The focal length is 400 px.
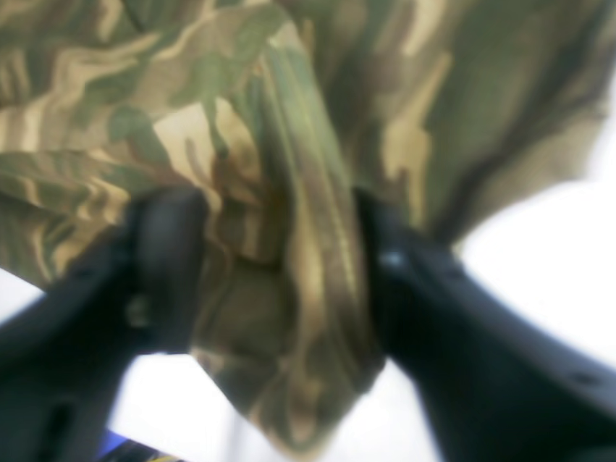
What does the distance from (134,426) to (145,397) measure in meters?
0.020

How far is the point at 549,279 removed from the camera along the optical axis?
0.534 feet

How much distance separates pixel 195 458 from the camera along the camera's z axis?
204 mm

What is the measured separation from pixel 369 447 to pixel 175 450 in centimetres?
10.4

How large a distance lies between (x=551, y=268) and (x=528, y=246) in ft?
0.037

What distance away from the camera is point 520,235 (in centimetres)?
16.5

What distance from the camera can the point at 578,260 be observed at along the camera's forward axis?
0.526 feet

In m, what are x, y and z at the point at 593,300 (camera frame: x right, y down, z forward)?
(0.107, 0.026, 0.159)

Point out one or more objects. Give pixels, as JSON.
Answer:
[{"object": "T-shirt", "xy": [60, 82]}]

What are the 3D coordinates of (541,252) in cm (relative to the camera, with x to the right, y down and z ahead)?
(9.0, 0.8, 16.3)

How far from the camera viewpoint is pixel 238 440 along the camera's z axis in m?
0.197

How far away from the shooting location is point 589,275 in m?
0.160

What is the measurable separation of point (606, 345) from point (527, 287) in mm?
33

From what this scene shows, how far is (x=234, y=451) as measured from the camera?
0.198m

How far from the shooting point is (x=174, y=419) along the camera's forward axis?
20.7cm
